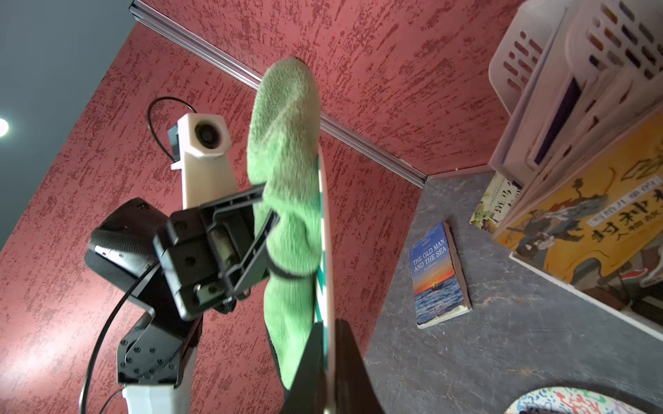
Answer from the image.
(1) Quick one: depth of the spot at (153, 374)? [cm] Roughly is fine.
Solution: approximately 22 centimetres
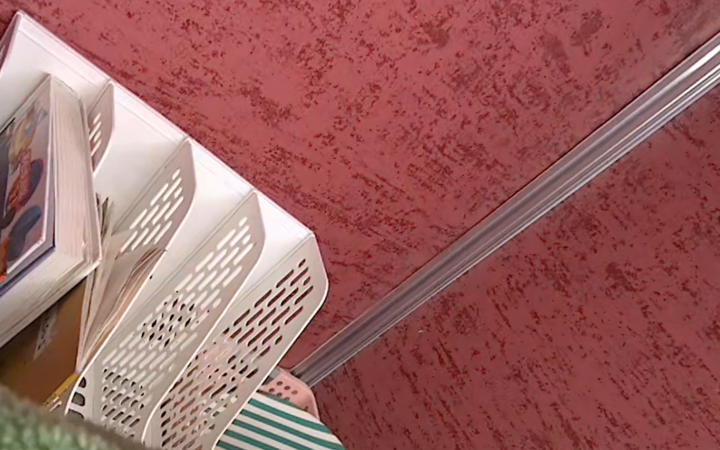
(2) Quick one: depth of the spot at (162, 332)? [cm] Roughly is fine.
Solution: approximately 57 centimetres
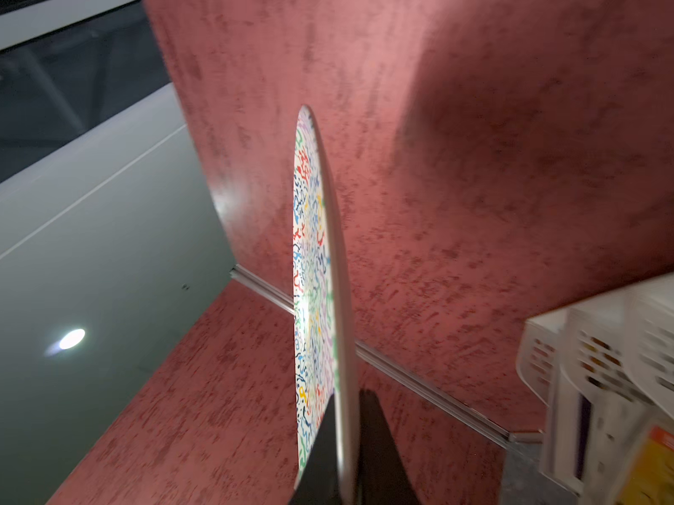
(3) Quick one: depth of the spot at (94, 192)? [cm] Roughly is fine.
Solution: approximately 160 centimetres
